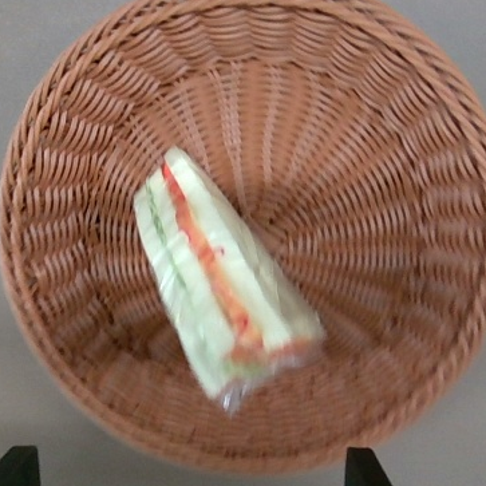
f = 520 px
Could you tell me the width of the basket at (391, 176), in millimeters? Looks like 288 mm.
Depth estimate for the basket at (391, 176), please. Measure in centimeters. 32.1 cm or so.
